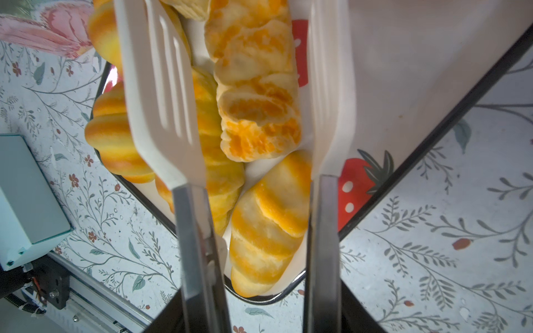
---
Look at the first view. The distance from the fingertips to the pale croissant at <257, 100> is 90 mm.
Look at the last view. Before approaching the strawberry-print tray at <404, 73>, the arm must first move 98 mm to the right and 82 mm up.
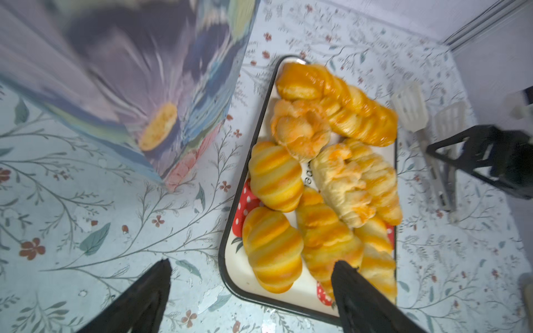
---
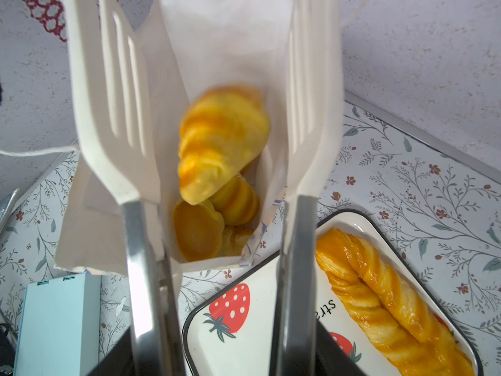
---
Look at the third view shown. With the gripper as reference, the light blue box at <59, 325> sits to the left.
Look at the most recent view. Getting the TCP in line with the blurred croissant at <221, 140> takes 2 mm to the left and 47 mm up.
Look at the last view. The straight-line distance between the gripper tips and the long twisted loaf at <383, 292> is 319 mm.
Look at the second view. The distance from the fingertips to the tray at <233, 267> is 142 mm.
